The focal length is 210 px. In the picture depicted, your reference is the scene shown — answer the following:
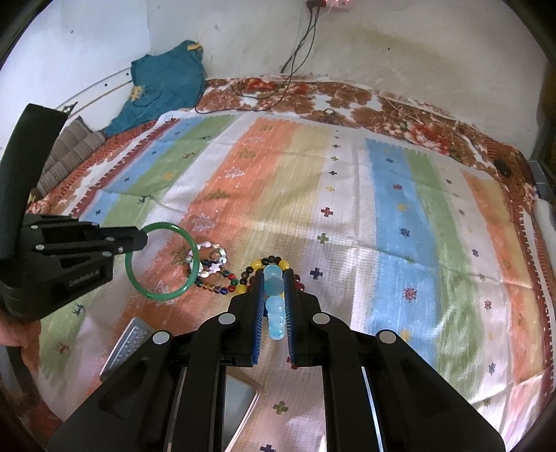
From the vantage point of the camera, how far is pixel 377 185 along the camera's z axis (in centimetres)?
39.0

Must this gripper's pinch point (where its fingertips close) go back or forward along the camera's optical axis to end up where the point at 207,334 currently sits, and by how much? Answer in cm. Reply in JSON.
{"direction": "back", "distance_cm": 6.3}

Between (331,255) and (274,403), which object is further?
(331,255)

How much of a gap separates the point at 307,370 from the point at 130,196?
1.448 ft

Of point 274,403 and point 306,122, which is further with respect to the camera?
point 306,122

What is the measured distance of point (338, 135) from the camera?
1.730 ft

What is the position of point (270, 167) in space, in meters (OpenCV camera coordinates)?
(-0.013, -0.121, 0.420)

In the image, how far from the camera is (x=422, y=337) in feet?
0.672

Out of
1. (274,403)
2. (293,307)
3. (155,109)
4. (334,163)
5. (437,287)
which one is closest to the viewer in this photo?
(293,307)

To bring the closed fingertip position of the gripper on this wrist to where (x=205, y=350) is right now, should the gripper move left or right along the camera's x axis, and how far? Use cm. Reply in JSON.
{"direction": "left", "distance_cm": 2.4}

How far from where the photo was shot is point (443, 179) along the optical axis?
0.428m

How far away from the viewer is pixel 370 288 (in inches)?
10.01

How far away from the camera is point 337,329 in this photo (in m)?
0.069

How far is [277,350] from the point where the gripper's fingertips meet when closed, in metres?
0.129

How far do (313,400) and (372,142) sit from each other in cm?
58.7

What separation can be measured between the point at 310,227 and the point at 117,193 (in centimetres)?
42.0

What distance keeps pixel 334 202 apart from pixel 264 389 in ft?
0.974

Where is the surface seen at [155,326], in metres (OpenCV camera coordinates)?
(-0.154, 0.125, 0.218)

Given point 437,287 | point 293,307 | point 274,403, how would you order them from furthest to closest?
point 437,287 > point 274,403 > point 293,307

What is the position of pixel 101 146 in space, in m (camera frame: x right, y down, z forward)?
(-0.651, -0.302, 0.549)

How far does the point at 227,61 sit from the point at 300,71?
1.171ft

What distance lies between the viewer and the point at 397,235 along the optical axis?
0.310 metres

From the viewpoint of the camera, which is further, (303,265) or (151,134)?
(151,134)

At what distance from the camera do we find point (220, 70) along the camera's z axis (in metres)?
0.807

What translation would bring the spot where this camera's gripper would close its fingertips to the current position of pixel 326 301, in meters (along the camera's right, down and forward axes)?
(0.059, 0.054, 0.116)

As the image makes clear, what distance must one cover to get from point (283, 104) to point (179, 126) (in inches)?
13.90

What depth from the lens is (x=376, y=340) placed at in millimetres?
60
